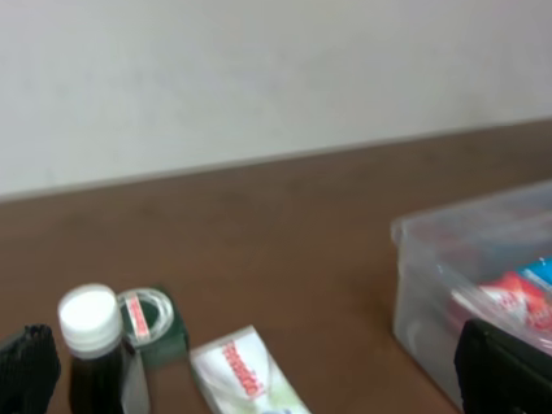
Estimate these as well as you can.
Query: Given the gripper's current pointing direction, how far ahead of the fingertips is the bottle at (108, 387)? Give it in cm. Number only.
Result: 8.2
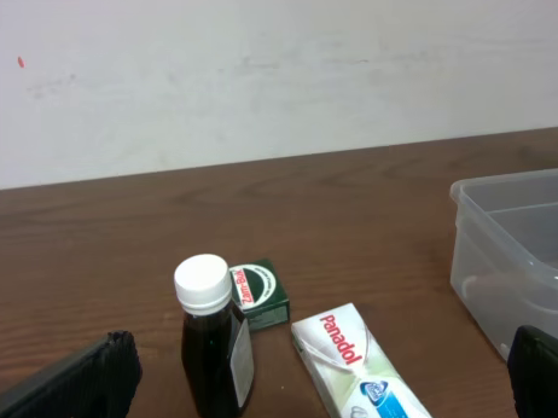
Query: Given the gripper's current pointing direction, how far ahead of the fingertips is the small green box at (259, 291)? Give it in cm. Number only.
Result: 18.8
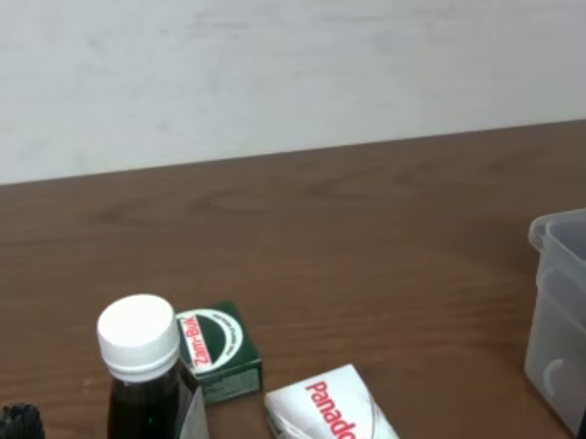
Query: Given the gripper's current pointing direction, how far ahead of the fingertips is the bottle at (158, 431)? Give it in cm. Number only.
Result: 9.1
